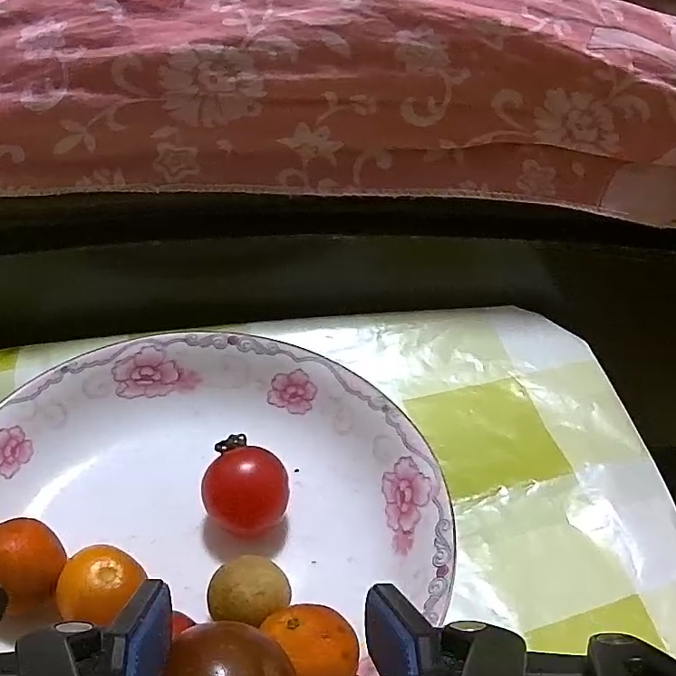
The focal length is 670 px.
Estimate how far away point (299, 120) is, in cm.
25.9
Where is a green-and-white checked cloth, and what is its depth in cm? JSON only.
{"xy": [569, 530], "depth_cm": 22.8}
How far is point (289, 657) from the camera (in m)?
0.17
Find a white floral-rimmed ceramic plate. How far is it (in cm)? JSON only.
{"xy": [101, 448], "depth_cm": 25.6}
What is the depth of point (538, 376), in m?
0.28
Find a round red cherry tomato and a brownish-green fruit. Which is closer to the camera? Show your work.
Round red cherry tomato: at (247, 485), depth ≈ 21.7 cm
Brownish-green fruit: at (247, 587), depth ≈ 19.3 cm
Compare the depths: 19.3 < 21.7
Closer to the camera: brownish-green fruit
